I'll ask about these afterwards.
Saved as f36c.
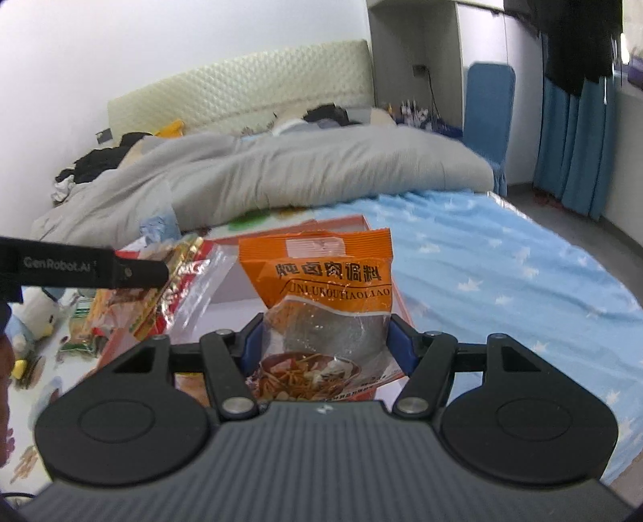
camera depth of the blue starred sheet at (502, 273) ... 42.4 cm.
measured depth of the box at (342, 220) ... 41.3 cm.
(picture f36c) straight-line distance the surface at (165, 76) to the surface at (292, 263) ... 211.6 cm.
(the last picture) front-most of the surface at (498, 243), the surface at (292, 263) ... The surface at (292, 263).
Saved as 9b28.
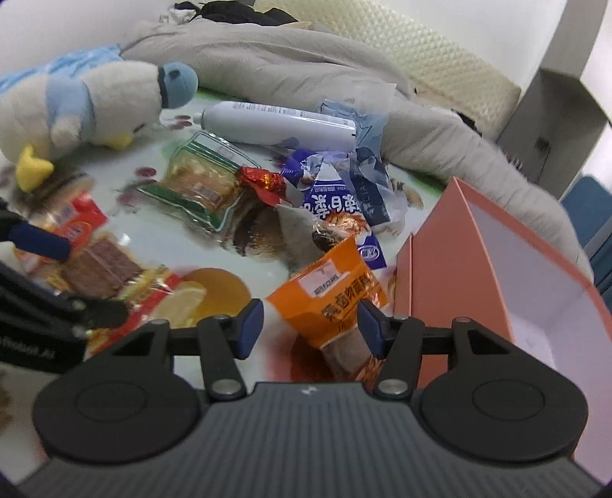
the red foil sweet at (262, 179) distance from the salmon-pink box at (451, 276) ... 21.3 cm.
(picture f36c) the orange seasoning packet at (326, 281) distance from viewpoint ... 13.1 cm.
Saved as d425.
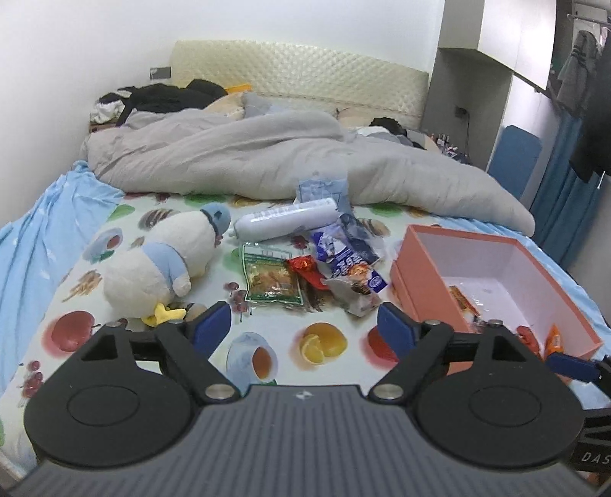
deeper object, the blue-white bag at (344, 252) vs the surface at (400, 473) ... The blue-white bag at (344, 252).
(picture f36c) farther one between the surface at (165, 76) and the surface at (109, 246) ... The surface at (165, 76).
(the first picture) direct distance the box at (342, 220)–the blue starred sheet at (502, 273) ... 27.8 cm.
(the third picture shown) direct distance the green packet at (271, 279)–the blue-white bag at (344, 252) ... 14.5 cm.
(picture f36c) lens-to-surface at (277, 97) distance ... 168.5 cm.
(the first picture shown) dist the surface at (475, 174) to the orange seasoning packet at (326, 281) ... 68.6 cm.
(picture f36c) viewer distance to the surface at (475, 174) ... 66.8 cm.
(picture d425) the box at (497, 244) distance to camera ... 53.4 cm.
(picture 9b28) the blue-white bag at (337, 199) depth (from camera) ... 30.7 cm.
